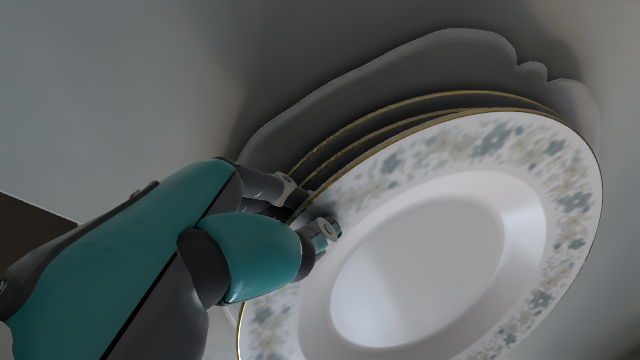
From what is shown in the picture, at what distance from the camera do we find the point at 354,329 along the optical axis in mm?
183

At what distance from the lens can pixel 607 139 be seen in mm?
204

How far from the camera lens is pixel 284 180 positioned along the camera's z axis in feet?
0.364

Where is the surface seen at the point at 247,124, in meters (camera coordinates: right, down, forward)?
(-0.041, -0.032, 0.160)

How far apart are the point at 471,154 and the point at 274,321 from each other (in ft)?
0.398

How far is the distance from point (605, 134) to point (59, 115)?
0.343 m

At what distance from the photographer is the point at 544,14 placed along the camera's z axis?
0.159 meters

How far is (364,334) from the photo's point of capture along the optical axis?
0.619 ft

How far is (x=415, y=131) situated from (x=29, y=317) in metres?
0.109

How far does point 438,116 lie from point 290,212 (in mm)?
81

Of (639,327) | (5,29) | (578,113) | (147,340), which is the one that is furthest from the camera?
(639,327)

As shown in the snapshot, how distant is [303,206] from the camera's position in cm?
10.8

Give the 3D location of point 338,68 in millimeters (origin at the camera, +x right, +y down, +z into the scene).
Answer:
(10, -61, 154)

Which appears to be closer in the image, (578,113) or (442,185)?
(442,185)

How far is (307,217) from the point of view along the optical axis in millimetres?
112

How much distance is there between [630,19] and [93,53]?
0.297m

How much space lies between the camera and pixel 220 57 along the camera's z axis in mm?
143

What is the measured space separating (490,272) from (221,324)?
0.208 m

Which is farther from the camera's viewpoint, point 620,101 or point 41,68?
point 620,101

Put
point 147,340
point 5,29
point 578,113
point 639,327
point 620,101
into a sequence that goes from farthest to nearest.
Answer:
1. point 639,327
2. point 620,101
3. point 578,113
4. point 5,29
5. point 147,340

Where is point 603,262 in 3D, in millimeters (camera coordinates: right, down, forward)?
(270, 79, 268)

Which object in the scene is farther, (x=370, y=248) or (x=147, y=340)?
(x=370, y=248)

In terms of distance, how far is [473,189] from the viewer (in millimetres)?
153
